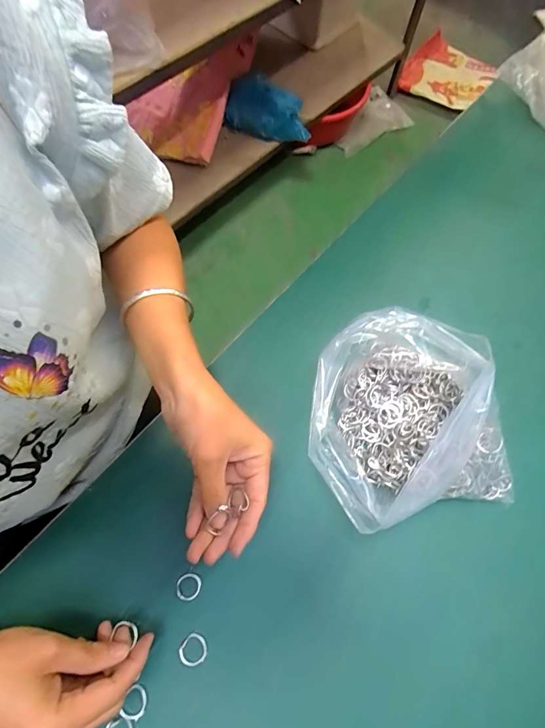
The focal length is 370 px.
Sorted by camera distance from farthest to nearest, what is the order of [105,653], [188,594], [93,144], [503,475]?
[503,475] → [188,594] → [105,653] → [93,144]

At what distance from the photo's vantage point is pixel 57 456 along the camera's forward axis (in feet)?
0.971

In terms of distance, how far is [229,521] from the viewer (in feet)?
0.904

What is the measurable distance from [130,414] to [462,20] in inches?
93.76

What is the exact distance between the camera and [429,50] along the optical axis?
65.41 inches

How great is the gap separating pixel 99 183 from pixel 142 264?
85 millimetres

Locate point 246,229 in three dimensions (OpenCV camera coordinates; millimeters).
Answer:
(-84, -436, 1218)

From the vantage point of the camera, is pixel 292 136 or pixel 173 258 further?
pixel 292 136

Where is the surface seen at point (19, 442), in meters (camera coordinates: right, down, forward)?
(-0.159, 0.049, 0.236)

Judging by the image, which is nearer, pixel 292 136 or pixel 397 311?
pixel 397 311

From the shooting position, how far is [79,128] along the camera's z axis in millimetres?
218

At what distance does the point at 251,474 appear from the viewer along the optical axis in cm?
27.8

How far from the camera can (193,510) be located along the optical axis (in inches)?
10.92

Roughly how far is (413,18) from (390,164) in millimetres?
917

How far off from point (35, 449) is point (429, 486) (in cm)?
28.3

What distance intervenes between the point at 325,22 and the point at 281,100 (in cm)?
48.4

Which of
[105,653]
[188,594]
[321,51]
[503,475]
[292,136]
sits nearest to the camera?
[105,653]

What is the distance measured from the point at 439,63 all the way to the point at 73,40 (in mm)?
2002

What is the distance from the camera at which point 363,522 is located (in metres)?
0.275

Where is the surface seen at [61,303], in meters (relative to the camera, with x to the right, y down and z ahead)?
(-0.127, -0.036, 0.225)

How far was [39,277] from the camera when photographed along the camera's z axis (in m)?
0.205

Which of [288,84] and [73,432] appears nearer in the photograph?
[73,432]

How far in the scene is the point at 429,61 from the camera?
1.631 m
